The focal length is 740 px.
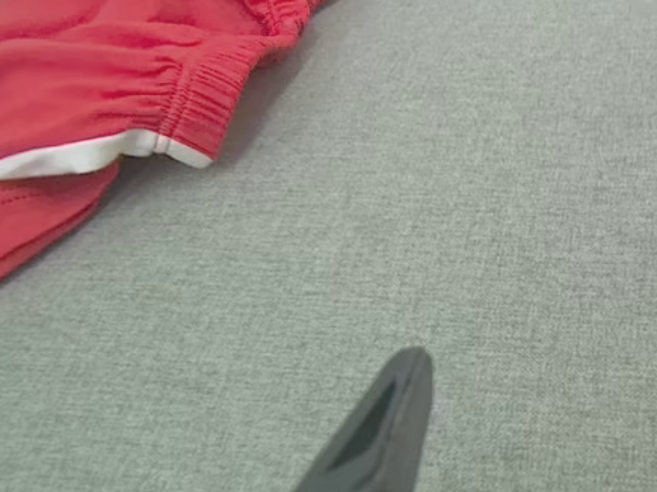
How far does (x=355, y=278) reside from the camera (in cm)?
21.6

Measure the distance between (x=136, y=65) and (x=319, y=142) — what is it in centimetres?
5.8

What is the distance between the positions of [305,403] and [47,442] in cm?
6.6

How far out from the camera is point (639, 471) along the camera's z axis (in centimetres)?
14.8

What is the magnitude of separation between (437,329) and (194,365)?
6.5 centimetres

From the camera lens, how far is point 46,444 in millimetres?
207

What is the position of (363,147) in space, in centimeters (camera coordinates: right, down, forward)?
(1.2, -3.3, 26.2)

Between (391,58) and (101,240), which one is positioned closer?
(101,240)

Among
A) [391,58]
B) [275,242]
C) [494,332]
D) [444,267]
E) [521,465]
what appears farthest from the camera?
[391,58]

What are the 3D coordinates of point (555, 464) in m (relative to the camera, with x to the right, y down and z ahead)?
(0.049, 0.049, 0.156)

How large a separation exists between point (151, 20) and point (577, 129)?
170mm

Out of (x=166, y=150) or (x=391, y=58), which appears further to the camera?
(x=391, y=58)

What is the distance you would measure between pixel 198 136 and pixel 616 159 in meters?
0.133

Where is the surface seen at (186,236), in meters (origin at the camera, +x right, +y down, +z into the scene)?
(-0.041, -0.002, 0.251)

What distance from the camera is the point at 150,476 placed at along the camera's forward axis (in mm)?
190

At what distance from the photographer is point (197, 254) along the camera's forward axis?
0.243 m

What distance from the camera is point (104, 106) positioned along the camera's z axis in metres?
0.252

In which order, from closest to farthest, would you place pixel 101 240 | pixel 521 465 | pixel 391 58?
pixel 521 465 < pixel 101 240 < pixel 391 58

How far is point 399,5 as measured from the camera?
35.8cm

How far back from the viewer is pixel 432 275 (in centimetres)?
20.8

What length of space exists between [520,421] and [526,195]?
0.268ft

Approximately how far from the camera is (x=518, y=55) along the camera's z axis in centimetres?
28.9
